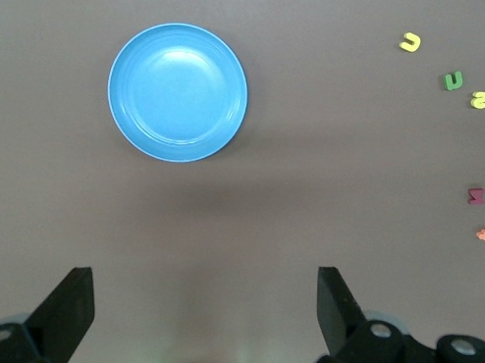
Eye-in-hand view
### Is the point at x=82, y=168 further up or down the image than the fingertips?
up

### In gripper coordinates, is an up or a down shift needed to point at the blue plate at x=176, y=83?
up

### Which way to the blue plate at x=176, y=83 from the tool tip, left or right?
left

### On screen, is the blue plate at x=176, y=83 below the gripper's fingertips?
no

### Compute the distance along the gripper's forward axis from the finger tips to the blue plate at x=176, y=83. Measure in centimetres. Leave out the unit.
39.6

